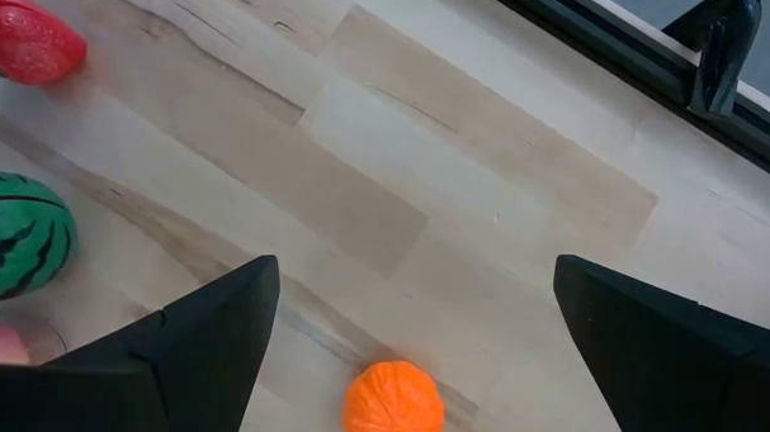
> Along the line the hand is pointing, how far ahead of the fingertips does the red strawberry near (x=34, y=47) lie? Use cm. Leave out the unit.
13.6
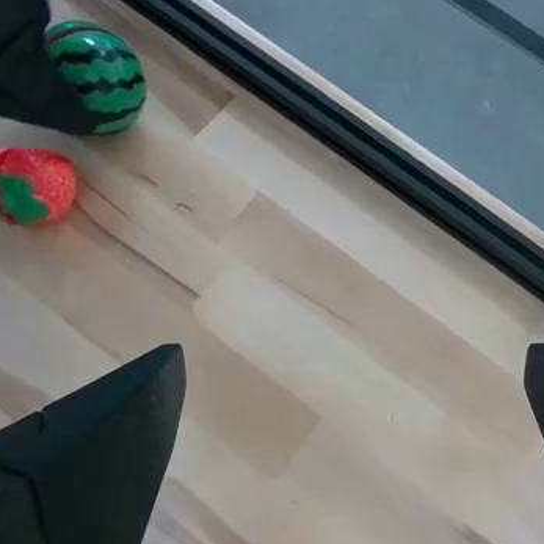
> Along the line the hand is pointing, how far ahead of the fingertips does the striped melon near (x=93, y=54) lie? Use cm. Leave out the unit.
20.6
